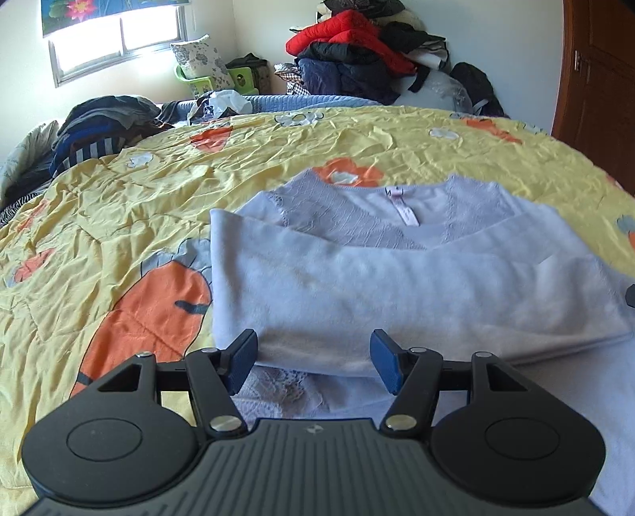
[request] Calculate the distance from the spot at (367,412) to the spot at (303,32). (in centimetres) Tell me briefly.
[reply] Approximately 176.2 centimeters.
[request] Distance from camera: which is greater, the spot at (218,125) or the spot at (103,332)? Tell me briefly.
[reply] Farther: the spot at (218,125)
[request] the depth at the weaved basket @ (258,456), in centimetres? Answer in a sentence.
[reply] I'd need a view that shows the weaved basket, and this one doesn't.
